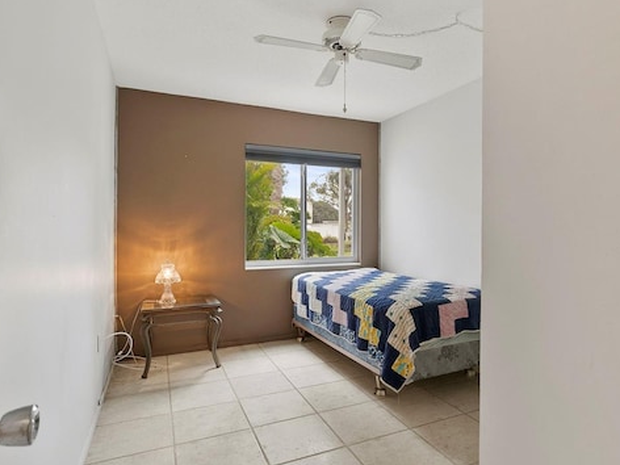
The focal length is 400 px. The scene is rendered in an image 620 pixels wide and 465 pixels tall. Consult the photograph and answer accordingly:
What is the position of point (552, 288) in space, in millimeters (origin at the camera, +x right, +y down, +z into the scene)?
(430, 99, 663)

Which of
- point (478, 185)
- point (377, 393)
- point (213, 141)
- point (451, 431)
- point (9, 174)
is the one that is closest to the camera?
point (9, 174)

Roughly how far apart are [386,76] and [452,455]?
9.12 ft

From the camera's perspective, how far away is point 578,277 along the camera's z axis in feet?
2.03

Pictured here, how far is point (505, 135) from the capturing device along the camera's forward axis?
0.77 meters

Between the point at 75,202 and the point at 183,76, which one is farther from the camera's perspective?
the point at 183,76

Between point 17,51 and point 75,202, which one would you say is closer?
point 17,51

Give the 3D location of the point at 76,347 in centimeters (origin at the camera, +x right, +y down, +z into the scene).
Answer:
(-107, 53, 191)

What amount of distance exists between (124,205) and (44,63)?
247cm

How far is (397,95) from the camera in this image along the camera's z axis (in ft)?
12.2

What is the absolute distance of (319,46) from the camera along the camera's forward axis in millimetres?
2453

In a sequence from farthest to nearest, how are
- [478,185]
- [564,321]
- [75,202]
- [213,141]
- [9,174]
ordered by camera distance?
[213,141], [478,185], [75,202], [9,174], [564,321]

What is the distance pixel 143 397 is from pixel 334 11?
2.84 m

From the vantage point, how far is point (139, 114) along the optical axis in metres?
3.79

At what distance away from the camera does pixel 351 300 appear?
3.05 meters

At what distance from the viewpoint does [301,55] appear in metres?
2.91

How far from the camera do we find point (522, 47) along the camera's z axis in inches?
29.0

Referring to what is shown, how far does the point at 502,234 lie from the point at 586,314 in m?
0.22

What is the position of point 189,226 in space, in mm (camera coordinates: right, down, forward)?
(-1147, -52, 3953)

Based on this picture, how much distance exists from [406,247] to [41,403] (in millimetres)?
3537

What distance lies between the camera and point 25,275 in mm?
1230

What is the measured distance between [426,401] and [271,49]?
106 inches

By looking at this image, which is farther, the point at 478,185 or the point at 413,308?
the point at 478,185
